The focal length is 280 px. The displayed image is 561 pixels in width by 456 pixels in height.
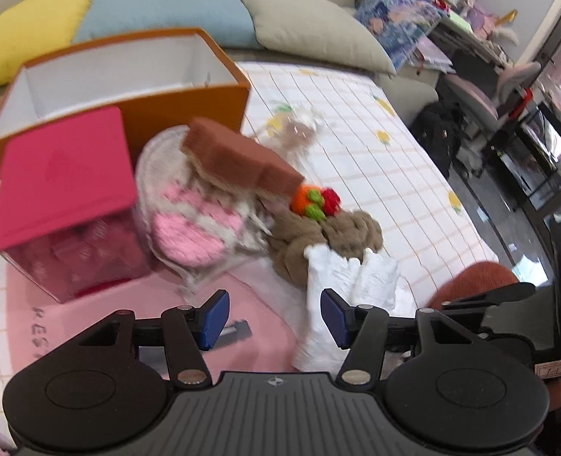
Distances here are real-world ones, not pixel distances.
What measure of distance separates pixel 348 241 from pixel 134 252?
19.7 cm

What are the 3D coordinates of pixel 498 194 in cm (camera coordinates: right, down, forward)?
(144.8, -22.2, 143.6)

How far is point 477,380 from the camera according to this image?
4.9cm

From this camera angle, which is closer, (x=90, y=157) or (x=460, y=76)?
(x=90, y=157)

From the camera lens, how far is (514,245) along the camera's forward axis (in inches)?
48.63

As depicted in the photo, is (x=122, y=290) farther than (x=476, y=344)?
Yes

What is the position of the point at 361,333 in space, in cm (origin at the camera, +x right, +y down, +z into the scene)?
(2.6, 3.3, 8.3)

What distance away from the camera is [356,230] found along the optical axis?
0.905 feet

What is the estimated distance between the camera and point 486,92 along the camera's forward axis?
1.275 metres

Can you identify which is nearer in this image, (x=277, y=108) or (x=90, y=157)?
(x=90, y=157)

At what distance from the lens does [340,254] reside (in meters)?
0.271

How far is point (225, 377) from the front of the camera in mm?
60

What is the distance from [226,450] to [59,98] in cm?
46.1

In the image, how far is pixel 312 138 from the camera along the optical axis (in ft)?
0.951

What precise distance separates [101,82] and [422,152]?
60.8 centimetres

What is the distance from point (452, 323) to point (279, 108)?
1.500 feet

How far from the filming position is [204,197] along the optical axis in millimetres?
237

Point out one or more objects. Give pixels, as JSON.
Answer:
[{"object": "orange box", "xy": [184, 102]}]
